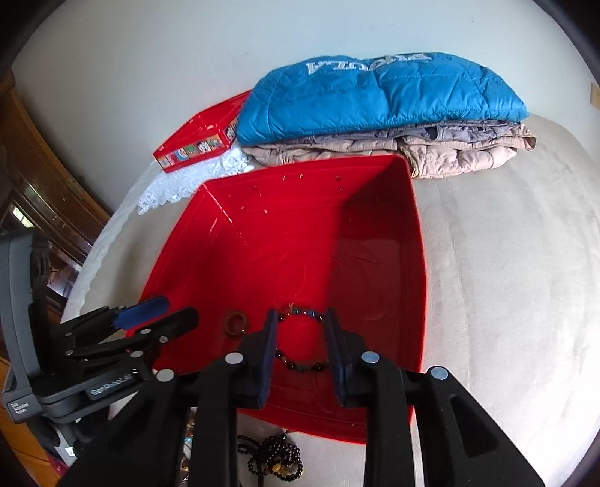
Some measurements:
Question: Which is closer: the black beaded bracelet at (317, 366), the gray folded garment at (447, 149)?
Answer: the black beaded bracelet

